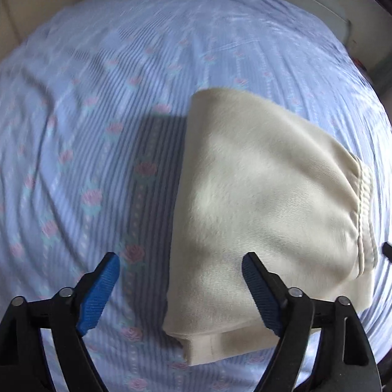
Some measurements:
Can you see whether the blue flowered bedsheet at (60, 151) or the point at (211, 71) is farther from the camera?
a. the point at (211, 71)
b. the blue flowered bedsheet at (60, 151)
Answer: a. the point at (211, 71)
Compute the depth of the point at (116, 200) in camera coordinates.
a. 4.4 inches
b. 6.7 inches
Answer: b. 6.7 inches
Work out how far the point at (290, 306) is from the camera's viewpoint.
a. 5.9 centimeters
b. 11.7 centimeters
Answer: a. 5.9 centimeters
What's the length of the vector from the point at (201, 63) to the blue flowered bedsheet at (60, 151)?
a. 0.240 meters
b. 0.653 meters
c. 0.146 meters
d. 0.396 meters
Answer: a. 0.240 meters
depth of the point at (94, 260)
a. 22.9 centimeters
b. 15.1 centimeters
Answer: b. 15.1 centimeters
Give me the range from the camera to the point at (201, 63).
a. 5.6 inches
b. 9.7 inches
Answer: b. 9.7 inches
